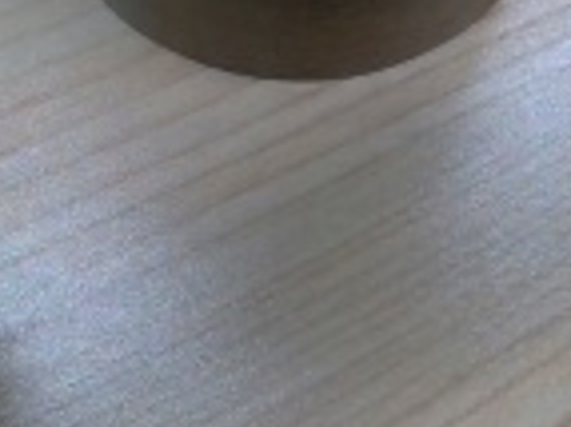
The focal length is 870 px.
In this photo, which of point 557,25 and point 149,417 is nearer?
point 149,417

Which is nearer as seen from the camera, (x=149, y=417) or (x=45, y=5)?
(x=149, y=417)

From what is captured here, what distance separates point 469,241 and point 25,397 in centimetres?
5.6

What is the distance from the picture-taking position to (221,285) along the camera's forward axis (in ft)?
0.34

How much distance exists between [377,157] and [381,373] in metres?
0.03

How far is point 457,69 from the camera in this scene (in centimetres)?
11.8

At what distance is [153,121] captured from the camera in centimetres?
11.4

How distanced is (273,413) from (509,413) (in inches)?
1.04

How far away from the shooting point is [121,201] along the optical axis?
0.11 metres

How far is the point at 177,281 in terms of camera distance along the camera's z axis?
10.4cm

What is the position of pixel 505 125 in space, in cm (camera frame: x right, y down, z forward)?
(2.9, -1.2, 11.5)

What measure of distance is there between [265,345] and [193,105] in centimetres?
3.4

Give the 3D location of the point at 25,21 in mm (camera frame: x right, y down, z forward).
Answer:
(-36, -27, 121)

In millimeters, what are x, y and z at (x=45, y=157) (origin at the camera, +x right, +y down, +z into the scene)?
(-31, -7, 111)

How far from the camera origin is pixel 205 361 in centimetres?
10.0

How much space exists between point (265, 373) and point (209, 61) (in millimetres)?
43

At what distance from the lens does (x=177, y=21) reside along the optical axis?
11.1 centimetres

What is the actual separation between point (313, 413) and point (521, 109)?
0.05 m

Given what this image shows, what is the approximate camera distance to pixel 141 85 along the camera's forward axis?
0.12 metres

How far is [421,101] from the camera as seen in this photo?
0.12 metres
